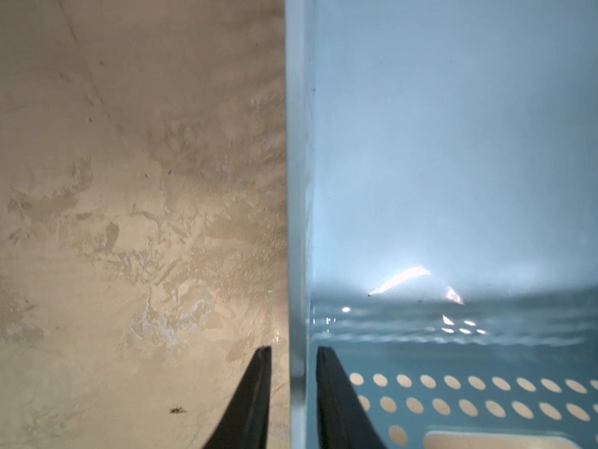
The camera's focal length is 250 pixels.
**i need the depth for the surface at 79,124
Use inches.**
6.1 inches

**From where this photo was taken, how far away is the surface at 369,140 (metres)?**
0.146 metres

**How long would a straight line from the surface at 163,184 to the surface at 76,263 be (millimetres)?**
86 millimetres

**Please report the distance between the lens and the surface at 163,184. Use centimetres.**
16.1 centimetres

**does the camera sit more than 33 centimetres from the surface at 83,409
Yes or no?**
no

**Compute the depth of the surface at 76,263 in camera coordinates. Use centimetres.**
17.6 centimetres

